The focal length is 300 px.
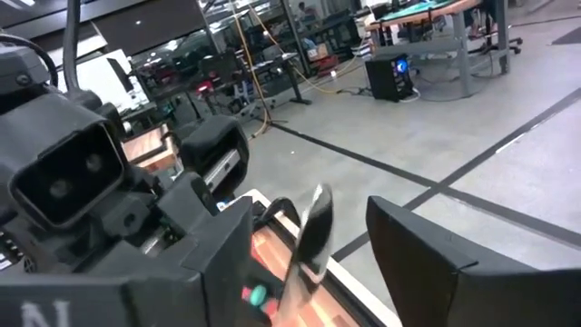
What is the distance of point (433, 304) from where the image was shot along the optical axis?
0.07 m

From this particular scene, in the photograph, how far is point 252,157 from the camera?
3473 millimetres

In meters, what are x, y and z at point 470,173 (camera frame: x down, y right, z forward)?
(0.077, 1.142, 1.834)

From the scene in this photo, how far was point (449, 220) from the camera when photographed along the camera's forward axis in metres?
1.57

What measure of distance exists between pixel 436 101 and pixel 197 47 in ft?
10.62

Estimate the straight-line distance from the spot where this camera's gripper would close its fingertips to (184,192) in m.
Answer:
0.08

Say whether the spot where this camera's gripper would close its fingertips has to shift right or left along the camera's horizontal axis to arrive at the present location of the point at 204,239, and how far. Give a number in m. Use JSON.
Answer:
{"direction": "left", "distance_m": 0.030}

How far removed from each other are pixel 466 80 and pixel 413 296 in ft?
10.70

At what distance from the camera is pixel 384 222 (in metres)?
0.09

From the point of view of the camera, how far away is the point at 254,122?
15.441 feet

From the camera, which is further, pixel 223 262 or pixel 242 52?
pixel 242 52

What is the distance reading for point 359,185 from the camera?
216.4cm

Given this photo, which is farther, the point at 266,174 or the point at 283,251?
the point at 266,174

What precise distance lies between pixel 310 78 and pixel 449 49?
294.1 centimetres

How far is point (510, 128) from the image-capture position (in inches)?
81.86

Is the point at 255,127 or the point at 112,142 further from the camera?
the point at 255,127

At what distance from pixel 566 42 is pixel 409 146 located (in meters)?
2.23

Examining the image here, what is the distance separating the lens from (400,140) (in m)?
2.53

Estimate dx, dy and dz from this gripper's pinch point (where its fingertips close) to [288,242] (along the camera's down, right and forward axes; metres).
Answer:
(0.132, -0.010, 0.432)

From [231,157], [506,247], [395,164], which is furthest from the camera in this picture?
[395,164]

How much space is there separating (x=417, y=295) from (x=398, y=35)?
4124 mm

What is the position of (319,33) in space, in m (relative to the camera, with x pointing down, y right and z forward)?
(-2.264, 0.549, 5.229)

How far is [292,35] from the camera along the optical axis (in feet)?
15.58

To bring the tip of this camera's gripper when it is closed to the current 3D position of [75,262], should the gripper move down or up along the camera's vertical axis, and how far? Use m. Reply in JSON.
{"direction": "down", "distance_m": 0.030}

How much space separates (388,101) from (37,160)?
141.99 inches

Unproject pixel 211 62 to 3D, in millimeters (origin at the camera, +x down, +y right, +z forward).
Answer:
(-1271, -994, 3804)

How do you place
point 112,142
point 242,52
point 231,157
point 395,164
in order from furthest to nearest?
point 242,52 > point 395,164 > point 231,157 > point 112,142
